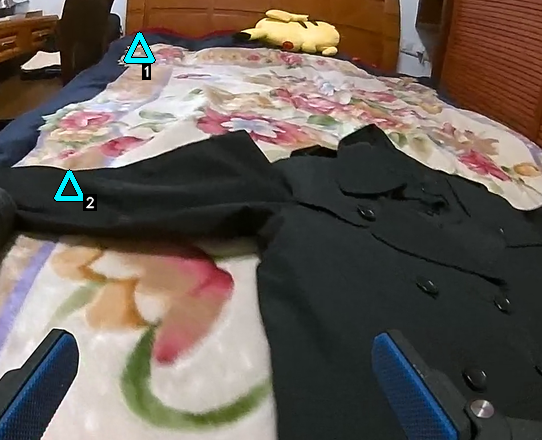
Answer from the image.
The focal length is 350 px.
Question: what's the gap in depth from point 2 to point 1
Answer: Roughly 79.3 centimetres.

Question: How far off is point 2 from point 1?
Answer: Just about 102.2 centimetres.

